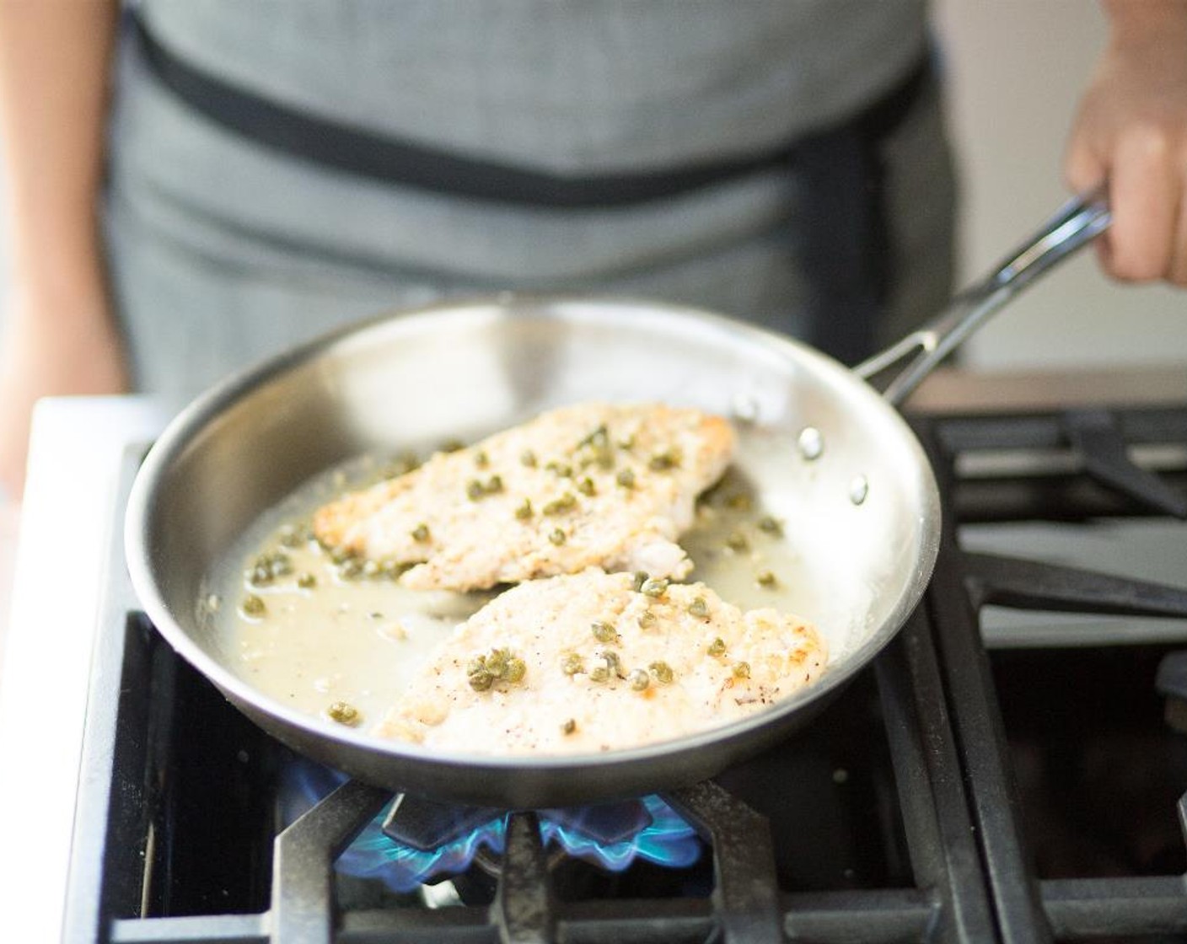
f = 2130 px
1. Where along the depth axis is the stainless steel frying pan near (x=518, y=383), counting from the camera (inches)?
Approx. 33.3 in.
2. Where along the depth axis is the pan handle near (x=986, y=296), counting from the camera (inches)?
Approx. 31.8 in.
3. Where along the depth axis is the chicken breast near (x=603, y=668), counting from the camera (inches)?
Approx. 26.9 in.
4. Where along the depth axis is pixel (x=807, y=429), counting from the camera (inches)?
Approx. 32.0 in.
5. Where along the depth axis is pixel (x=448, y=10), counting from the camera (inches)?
Approx. 35.5 in.
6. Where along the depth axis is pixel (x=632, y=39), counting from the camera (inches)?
Approx. 36.2 in.
